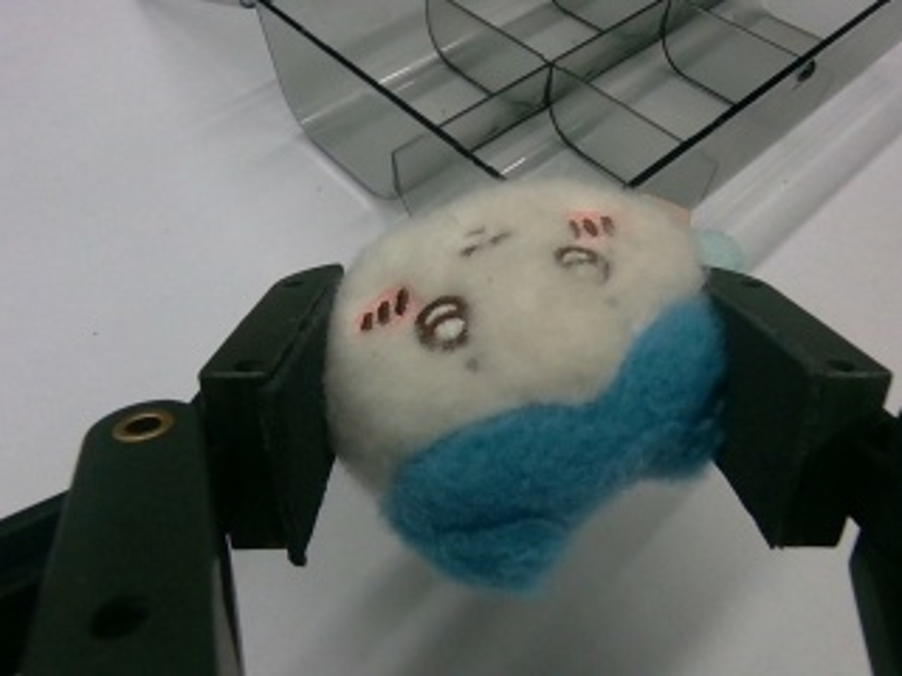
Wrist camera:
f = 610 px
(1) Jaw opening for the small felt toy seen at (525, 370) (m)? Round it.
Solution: 0.06 metres
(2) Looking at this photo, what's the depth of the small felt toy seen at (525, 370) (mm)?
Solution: 70 millimetres
